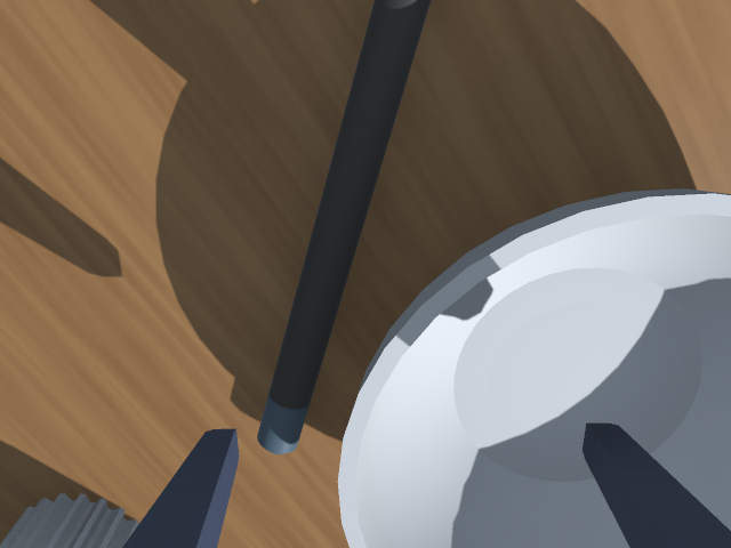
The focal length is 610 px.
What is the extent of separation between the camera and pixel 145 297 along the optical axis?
133 mm

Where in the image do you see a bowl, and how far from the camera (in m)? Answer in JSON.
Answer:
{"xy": [545, 375], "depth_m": 0.135}

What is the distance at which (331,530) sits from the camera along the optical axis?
6.19 inches

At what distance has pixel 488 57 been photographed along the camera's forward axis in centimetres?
11.5

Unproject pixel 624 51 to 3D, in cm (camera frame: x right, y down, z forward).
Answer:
(4.9, -4.2, 11.4)

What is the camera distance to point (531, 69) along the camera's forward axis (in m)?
0.12

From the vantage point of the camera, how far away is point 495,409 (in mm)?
139

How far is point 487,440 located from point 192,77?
0.334 feet

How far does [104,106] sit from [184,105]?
0.62 inches

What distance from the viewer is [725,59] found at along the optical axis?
0.12 metres

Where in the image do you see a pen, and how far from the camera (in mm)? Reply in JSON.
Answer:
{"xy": [342, 214], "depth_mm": 116}

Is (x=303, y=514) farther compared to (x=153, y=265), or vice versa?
(x=303, y=514)

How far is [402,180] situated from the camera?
0.12 meters

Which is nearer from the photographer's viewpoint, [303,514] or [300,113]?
[300,113]

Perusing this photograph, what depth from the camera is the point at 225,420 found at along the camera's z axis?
0.14 meters

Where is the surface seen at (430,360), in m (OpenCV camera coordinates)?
(0.014, 0.018, 0.127)

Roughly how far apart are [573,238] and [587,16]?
0.04 meters

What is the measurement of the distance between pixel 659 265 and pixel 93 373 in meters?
0.13
